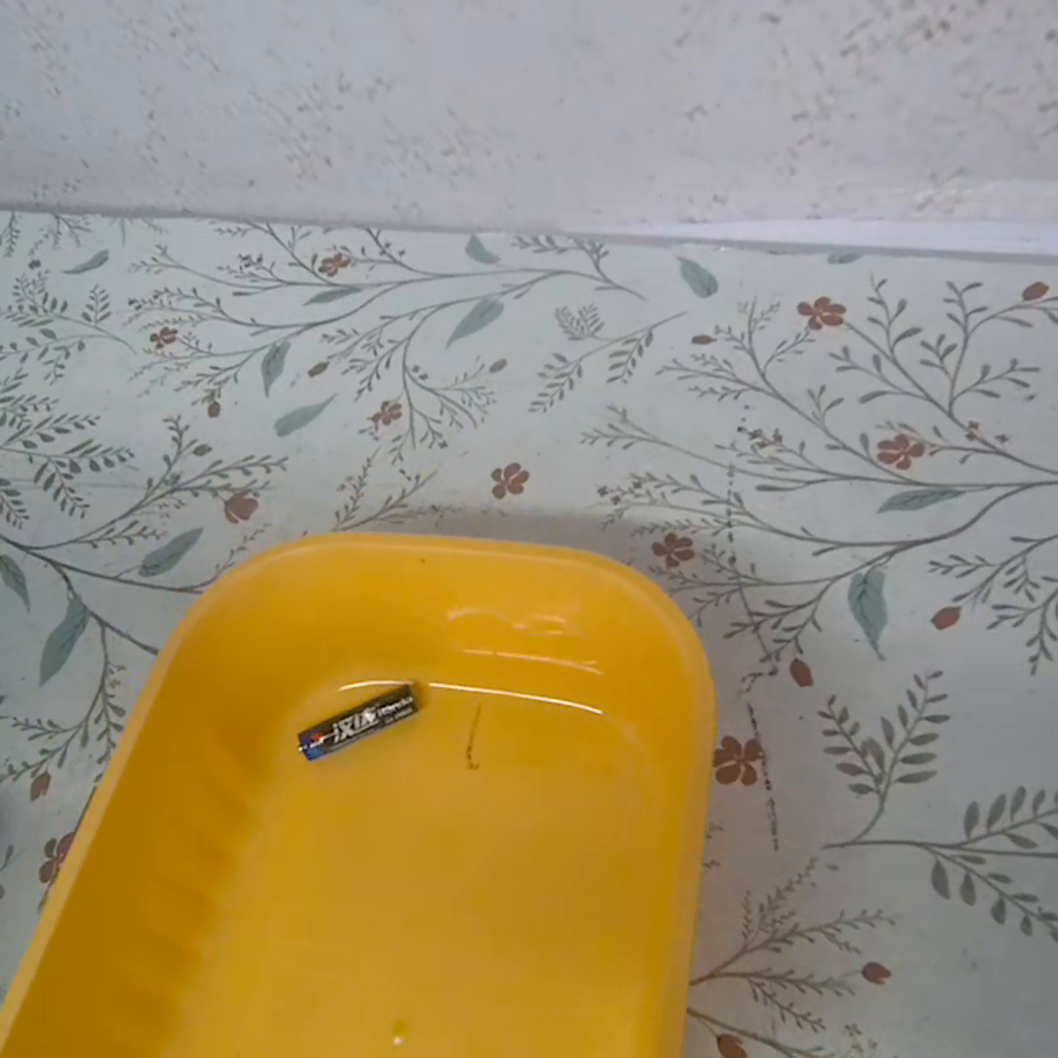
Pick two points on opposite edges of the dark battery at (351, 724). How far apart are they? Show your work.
Real size ≈ 4.3 cm
Opposite edges: (300, 749), (414, 696)
Size in the image = √((414 - 300)² + (749 - 696)²) = 126 px
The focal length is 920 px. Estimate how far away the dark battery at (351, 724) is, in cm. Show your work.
Distance from the camera = focal length × real size / size in the image = 920 × 4.3 / 126 = 31.4 cm
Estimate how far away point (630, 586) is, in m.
0.27
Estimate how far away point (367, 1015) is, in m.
0.28
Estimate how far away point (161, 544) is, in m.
0.40
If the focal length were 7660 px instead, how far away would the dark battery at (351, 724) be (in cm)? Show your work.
Distance from the camera = focal length × real size / size in the image = 7660 × 4.3 / 126 = 261.4 cm
